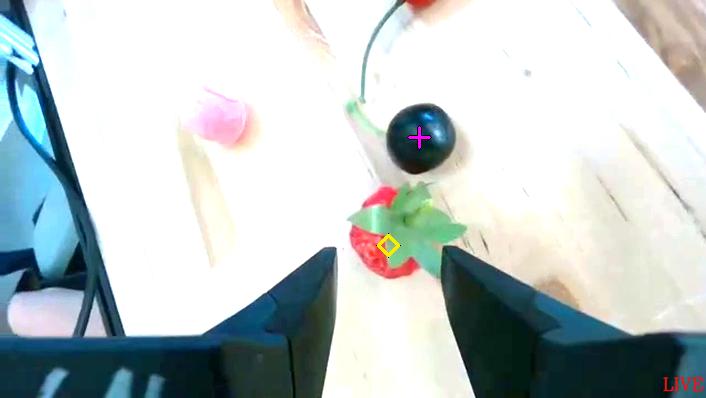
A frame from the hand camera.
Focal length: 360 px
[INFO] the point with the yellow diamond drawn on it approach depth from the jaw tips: 10 millimeters
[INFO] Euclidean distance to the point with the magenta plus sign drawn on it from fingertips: 42 millimeters
